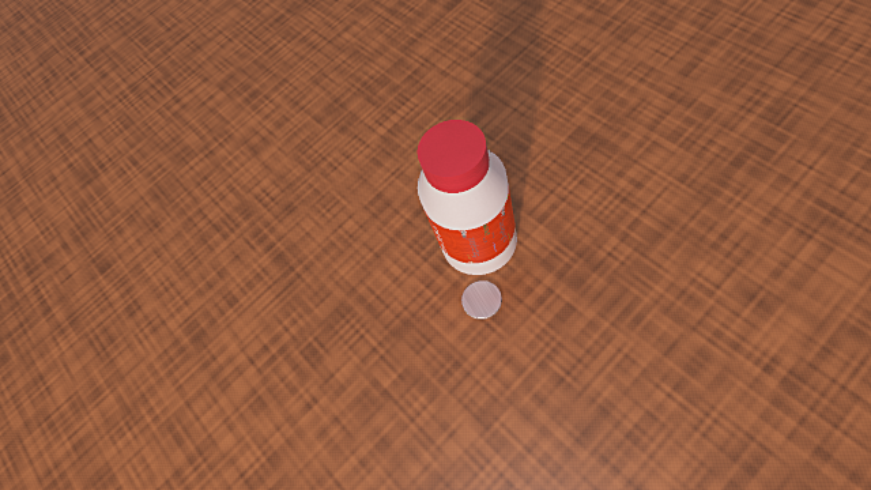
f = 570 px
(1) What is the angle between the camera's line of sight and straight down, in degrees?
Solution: 29 deg
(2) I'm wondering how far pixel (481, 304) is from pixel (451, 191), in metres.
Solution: 0.078 m
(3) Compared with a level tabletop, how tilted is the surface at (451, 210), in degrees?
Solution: 64 deg
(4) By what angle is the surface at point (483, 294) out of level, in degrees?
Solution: 0 deg
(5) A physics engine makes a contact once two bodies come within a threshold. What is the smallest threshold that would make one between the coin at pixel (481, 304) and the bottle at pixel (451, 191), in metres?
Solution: 0.004 m
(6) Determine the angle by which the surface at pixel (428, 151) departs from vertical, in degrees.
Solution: 90 deg
